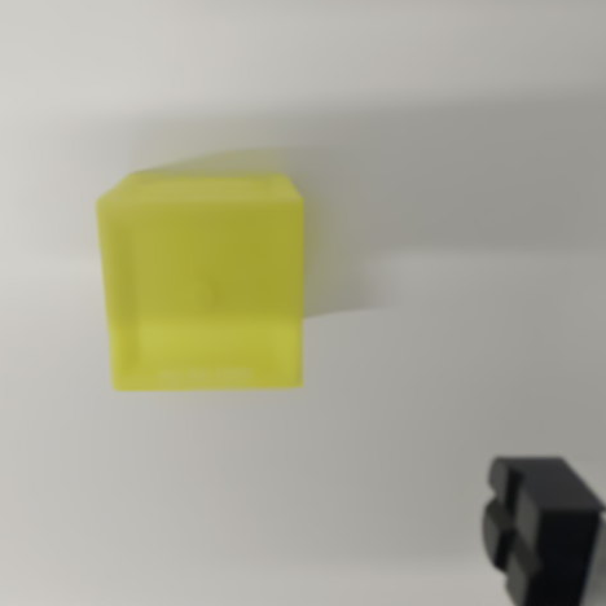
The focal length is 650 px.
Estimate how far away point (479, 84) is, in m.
0.211
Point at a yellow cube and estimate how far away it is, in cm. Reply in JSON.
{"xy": [201, 250], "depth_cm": 17.3}
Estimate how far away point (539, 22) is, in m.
0.206
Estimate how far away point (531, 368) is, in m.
0.238
